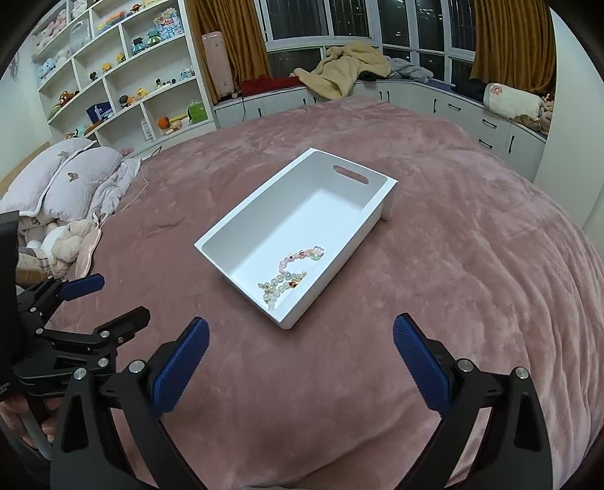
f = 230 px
- sensor-to-pixel (446, 249) distance: 366 millimetres
- depth at pixel (262, 431): 230 millimetres
- the white rectangular bin at (242, 226) distance from lens: 376 millimetres
- estimated 3D distance, the white rectangular bin at (242, 226) to the yellow blanket at (347, 66): 1941 millimetres
- the yellow blanket at (347, 66) camera distance: 1478 millimetres
